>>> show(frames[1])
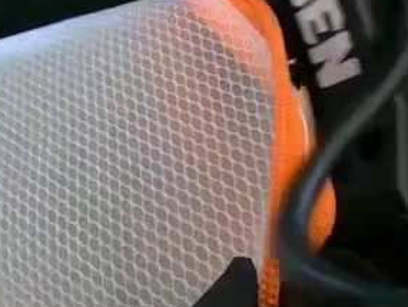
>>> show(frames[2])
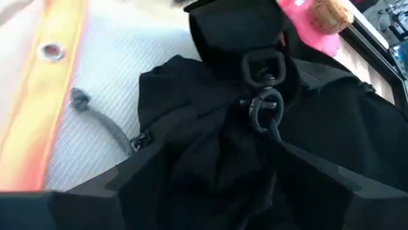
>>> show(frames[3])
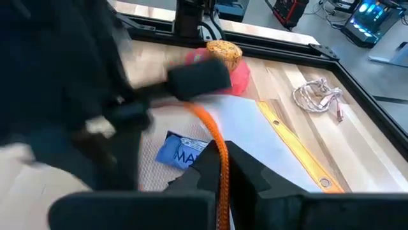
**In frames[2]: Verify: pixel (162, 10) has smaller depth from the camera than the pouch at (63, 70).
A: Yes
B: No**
B

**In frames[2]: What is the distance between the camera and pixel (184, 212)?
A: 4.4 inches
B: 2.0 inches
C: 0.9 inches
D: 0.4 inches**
A

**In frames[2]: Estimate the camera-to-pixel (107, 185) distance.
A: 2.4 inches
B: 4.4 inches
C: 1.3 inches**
A

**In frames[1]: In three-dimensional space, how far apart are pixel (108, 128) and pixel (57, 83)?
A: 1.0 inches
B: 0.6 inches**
A

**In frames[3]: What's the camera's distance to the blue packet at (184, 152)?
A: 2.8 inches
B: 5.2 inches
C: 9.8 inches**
C

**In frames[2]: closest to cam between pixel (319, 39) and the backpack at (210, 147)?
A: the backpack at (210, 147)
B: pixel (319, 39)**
A

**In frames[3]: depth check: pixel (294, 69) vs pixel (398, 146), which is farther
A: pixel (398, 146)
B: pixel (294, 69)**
B

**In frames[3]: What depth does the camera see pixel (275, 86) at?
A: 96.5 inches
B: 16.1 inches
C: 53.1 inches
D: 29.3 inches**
B

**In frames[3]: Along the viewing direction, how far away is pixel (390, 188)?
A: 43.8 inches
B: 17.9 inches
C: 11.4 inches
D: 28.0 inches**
C

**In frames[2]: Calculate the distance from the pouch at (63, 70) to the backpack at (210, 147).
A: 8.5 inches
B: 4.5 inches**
B

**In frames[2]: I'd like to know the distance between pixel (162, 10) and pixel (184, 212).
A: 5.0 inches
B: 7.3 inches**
B

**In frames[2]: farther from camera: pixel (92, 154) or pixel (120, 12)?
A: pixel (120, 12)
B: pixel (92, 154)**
A

